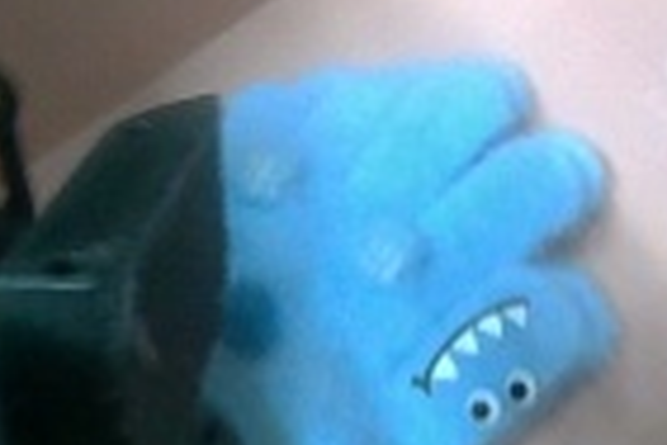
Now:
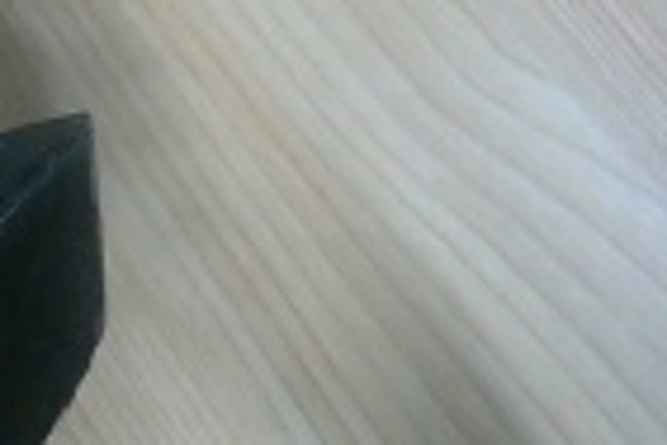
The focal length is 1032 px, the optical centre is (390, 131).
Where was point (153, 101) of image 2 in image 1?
out of view
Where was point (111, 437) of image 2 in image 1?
out of view
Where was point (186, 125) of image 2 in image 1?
out of view
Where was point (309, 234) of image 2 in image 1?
out of view
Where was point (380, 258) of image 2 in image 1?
out of view
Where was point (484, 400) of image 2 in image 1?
out of view
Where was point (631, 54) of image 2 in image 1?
out of view
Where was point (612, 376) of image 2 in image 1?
out of view
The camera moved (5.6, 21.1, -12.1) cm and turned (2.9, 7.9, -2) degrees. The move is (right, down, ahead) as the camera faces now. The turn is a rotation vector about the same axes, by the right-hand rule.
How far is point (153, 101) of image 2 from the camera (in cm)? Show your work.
In image 1: out of view, so can't triangulate
Estimated depth ~ 21.7 cm
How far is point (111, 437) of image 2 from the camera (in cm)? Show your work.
In image 1: out of view, so can't triangulate
Estimated depth ~ 17.8 cm
